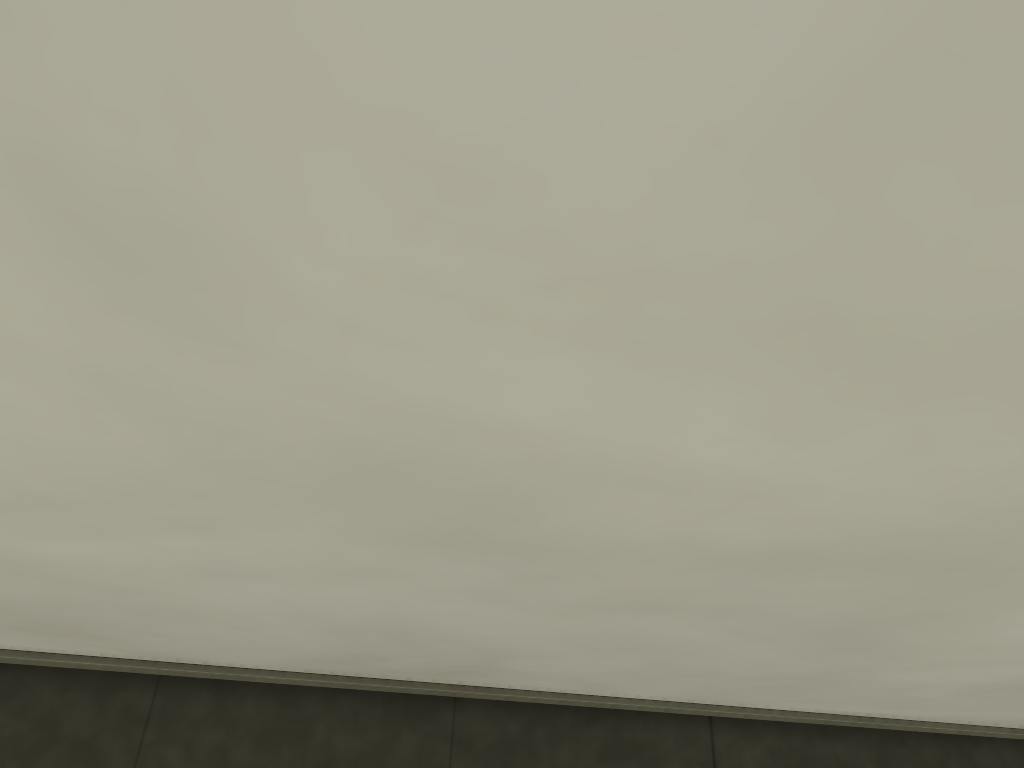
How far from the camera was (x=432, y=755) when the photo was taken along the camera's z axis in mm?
1195

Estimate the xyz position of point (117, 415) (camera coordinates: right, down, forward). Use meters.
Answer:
(-0.190, 0.015, 0.334)

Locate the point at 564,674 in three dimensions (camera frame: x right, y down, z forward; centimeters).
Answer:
(7.8, 43.0, 102.4)

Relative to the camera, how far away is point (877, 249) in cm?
21.0

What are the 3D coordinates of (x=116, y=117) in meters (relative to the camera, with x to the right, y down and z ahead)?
(-0.103, -0.069, 0.180)

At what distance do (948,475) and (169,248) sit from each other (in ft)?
1.204

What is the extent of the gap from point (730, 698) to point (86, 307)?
121.0 cm

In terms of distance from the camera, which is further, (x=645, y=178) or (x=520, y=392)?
(x=520, y=392)

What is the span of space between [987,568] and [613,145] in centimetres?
47.0

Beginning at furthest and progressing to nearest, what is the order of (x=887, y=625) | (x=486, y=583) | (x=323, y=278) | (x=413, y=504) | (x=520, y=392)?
(x=887, y=625) → (x=486, y=583) → (x=413, y=504) → (x=520, y=392) → (x=323, y=278)

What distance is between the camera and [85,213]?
0.697 feet

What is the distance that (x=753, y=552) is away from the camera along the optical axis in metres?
0.475

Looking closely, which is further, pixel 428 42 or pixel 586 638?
pixel 586 638

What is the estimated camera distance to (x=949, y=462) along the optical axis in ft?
1.108

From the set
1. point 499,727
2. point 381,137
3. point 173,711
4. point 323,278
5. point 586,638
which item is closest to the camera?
point 381,137

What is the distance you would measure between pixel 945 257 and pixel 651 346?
9.7 cm

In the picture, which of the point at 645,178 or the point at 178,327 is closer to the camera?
the point at 645,178

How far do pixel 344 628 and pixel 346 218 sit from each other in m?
0.678

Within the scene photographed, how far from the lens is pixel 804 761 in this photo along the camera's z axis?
134.1cm

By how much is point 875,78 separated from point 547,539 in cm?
36.2

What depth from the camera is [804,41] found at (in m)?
0.154

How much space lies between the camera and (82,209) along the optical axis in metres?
0.211

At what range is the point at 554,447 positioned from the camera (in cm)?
34.3
